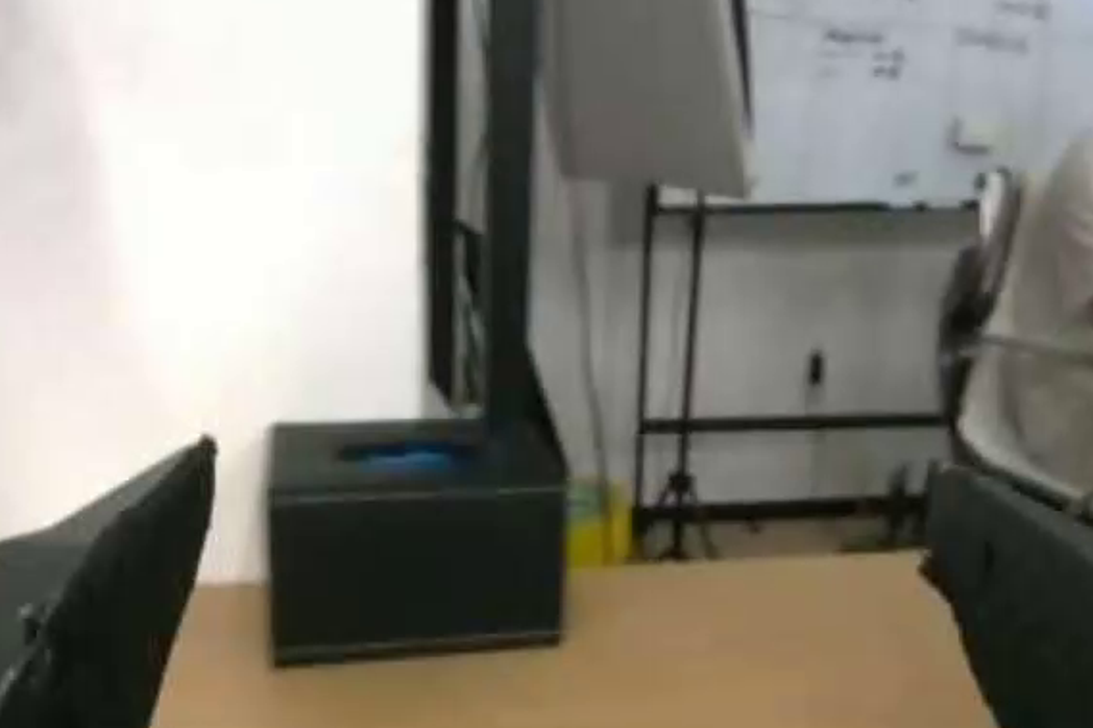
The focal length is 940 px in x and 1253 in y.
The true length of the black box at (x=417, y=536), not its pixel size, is 19.2 cm.
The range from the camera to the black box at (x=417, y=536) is 60.6 cm.
